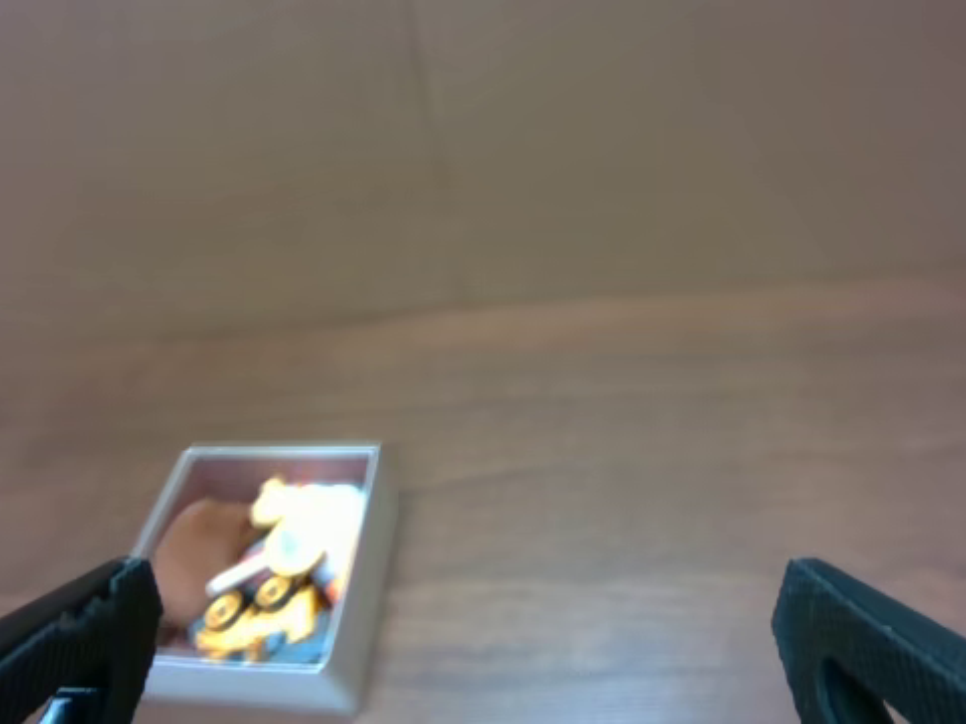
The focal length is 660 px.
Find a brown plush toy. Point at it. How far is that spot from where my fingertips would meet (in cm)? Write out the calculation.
Where the fingertips would meet: at (455, 598), depth ~ 9.5 cm
Brown plush toy: at (210, 533), depth ~ 55.7 cm
Ahead = object depth - fingertip depth = 55.7 - 9.5 = 46.2 cm
Right of the fingertips ~ -21.1 cm
Down from the fingertips ~ 11.5 cm
Straight-line distance = sqrt(ahead**2 + right**2 + down**2) = sqrt(46.2**2 + (-21.1)**2 + 11.5**2) = 52.1 cm
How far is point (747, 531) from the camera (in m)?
0.56
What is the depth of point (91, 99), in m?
0.67
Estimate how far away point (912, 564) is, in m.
0.52
